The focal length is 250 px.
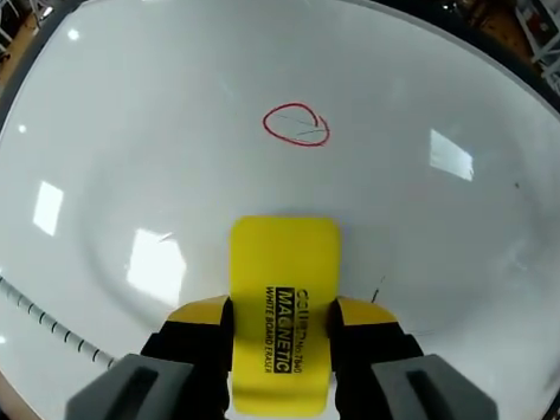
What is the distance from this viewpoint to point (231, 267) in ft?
0.35

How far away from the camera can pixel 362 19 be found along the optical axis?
154 millimetres

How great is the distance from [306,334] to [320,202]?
7.1 centimetres

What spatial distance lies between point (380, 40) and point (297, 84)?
0.09m

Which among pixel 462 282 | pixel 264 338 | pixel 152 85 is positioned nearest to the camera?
pixel 264 338

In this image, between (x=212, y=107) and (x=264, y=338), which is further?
(x=212, y=107)

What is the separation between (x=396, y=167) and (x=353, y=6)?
0.15m

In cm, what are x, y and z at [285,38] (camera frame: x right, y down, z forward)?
(0.4, -12.6, 15.2)

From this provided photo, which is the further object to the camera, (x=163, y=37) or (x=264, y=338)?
(x=163, y=37)

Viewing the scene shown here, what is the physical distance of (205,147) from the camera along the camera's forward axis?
0.470 feet

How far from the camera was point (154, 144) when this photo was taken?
0.474ft

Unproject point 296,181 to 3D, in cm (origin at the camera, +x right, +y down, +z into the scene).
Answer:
(0.9, -1.6, 14.0)

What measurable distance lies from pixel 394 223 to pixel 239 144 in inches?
4.04

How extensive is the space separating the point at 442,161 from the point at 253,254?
0.13 meters

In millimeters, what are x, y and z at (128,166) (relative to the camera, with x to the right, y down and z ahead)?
(-102, -28, 143)

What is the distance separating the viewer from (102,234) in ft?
0.45

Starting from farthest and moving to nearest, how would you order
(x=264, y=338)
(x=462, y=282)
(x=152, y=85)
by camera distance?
1. (x=152, y=85)
2. (x=462, y=282)
3. (x=264, y=338)

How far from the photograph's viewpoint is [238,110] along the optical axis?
0.15 metres

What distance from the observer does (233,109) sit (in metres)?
0.15

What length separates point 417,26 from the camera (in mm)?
153

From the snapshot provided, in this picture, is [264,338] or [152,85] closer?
[264,338]

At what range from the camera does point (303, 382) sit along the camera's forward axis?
0.10 m

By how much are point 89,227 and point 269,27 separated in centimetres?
20.0
